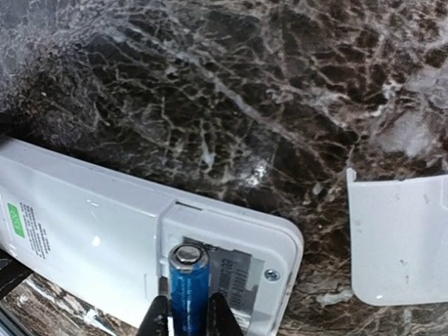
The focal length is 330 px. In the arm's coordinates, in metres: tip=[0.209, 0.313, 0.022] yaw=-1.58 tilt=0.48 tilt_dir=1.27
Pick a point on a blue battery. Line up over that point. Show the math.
Blue battery: at (190, 269)
Spot straight below the gripper: (188, 307)
Offset right in the picture ≈ 0.006 m
Offset up in the picture ≈ 0.025 m
Picture right, in the arm's axes = (cos(yaw), sin(yaw)) = (cos(-1.58), sin(-1.58)) = (-0.009, -1.000)
Picture up, in the arm's axes = (-sin(yaw), cos(yaw)) = (1.000, -0.009)
Move = offset right × picture right + offset up × picture up = 0.006 × (-0.009, -1.000) + 0.025 × (1.000, -0.009) = (0.025, -0.006) m
Target = tip + move = (0.209, 0.313) + (0.025, -0.006) = (0.234, 0.307) m
Distance to move = √(0.025² + (-0.006)²) = 0.026 m
Lined up already (within 0.02 m)? 0.026 ≥ 0.02, so no
